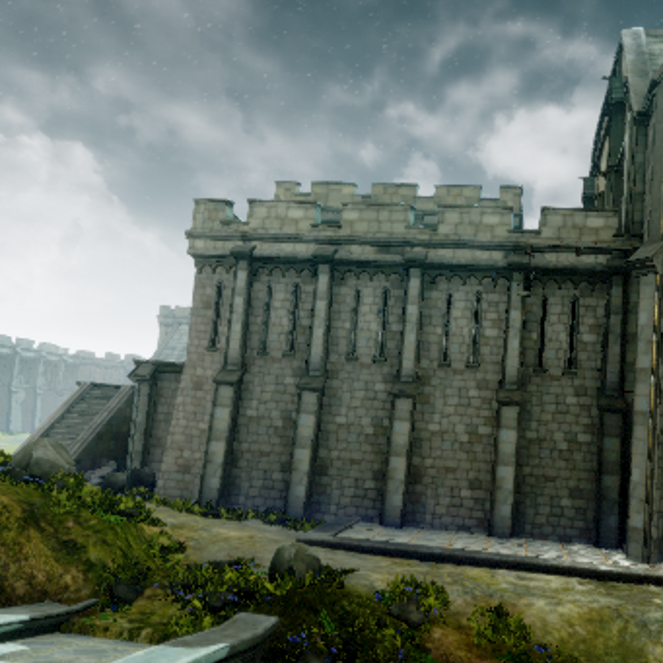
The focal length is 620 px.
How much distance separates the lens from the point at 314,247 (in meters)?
22.4

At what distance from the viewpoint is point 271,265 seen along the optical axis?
75.3 ft

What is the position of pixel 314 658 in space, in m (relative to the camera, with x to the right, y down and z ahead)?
(-0.25, 5.53, 10.41)

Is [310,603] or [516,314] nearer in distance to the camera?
[310,603]

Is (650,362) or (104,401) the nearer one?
(650,362)

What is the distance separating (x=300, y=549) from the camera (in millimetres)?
11917

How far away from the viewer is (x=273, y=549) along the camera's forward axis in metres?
15.7

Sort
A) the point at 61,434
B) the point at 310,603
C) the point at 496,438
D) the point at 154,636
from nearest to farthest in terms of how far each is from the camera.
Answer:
the point at 154,636
the point at 310,603
the point at 496,438
the point at 61,434

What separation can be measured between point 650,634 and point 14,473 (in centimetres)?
1288

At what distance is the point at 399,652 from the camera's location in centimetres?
1071

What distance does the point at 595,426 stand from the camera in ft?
61.3

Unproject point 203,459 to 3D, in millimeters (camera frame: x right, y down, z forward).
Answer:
(-4258, 4503, 22354)

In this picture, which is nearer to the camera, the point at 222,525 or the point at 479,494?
the point at 222,525

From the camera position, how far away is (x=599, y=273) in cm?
1934

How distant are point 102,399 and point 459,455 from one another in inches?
956

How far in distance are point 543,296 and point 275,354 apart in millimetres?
9474

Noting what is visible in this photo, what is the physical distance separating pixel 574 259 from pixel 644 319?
147 inches

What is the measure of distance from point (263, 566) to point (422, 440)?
7.84 meters

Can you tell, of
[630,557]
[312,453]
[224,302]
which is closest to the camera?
[630,557]

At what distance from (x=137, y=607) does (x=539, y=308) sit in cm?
1452

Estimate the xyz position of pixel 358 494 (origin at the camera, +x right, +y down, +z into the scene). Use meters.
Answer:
(0.99, 5.45, 20.47)

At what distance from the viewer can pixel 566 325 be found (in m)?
19.5

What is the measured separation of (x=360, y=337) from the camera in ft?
70.9
